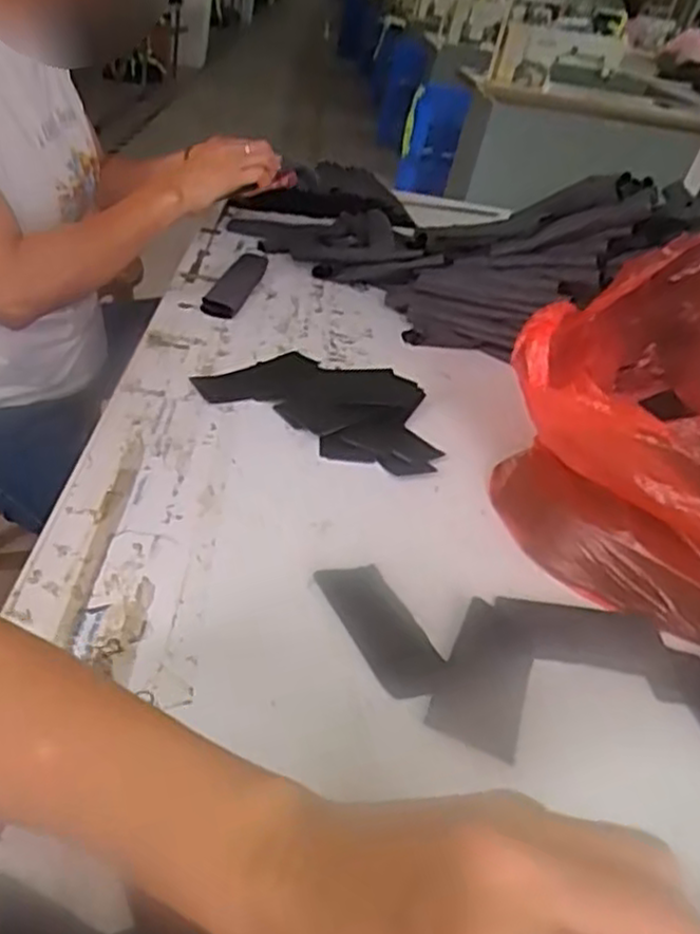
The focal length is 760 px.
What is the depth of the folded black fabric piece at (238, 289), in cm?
102.0
